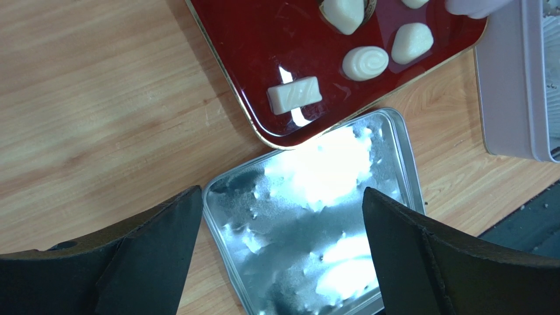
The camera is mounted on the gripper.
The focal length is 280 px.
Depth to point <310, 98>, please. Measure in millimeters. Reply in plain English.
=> Point <310, 98> lies at roughly 210 millimeters from the camera.
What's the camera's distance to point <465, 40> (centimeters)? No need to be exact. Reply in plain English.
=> Seen from the camera, point <465, 40> lies at a depth of 25 centimeters.
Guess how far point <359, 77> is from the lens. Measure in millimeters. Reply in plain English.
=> Point <359, 77> has a depth from the camera of 228 millimeters.
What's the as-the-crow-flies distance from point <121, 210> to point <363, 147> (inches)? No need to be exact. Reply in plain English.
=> From point <121, 210> to point <363, 147> it is 8 inches.
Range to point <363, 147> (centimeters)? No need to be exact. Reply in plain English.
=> Seen from the camera, point <363, 147> lies at a depth of 25 centimeters.
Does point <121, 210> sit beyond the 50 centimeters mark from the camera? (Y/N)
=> N.
